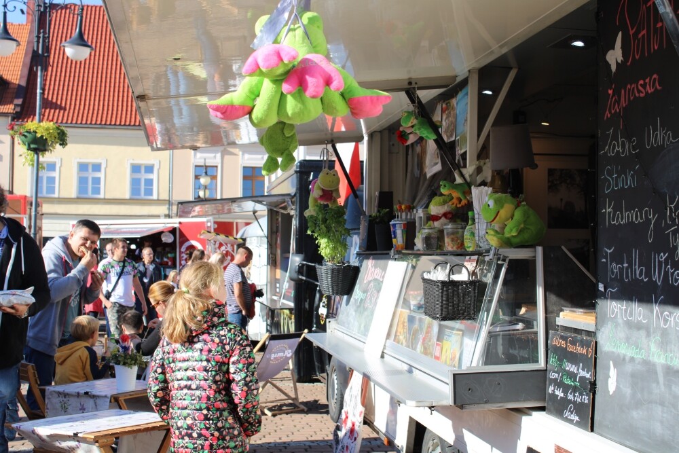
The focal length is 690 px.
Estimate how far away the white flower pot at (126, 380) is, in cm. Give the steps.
Edge pixels: (124, 365), (124, 392)
True span ≈ 18.0 cm
Span in the image = 392 − 365 = 27 px
Depth = focal length × true span ÷ span in the image = 690 × 18.0 ÷ 27 = 460.0 cm
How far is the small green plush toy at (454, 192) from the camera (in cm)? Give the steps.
Edge pixels: (440, 191), (470, 191)
True span ≈ 22.9 cm
Span in the image = 470 − 440 = 30 px
Depth = focal length × true span ÷ span in the image = 690 × 22.9 ÷ 30 = 526.7 cm
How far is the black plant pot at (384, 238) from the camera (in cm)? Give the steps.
Edge pixels: (382, 223), (385, 251)
True span ≈ 27.0 cm
Span in the image = √((385 − 382)² + (251 − 223)²) = 28 px
Depth = focal length × true span ÷ span in the image = 690 × 27.0 ÷ 28 = 665.4 cm
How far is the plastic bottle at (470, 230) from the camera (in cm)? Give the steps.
Edge pixels: (469, 211), (471, 250)
True span ≈ 26.8 cm
Span in the image = √((471 − 469)² + (250 − 211)²) = 39 px
Depth = focal length × true span ÷ span in the image = 690 × 26.8 ÷ 39 = 474.2 cm
